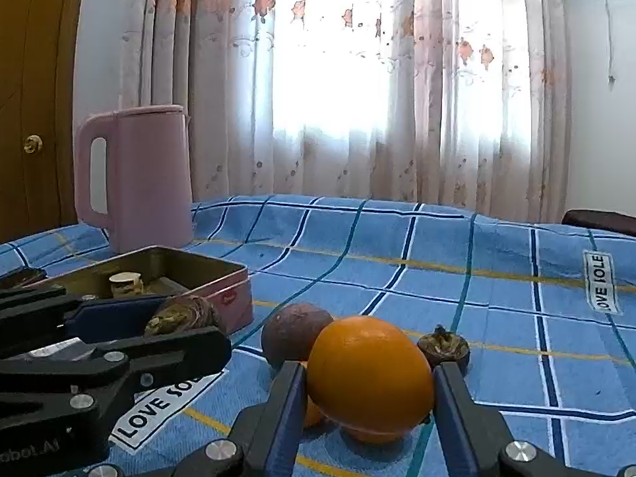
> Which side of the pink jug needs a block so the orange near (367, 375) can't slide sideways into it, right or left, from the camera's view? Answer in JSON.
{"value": "right"}
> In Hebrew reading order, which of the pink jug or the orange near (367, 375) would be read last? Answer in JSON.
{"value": "the pink jug"}
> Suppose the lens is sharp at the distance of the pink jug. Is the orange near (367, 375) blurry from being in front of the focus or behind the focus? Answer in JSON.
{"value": "in front of the focus"}
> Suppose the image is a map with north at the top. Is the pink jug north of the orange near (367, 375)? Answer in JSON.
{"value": "yes"}
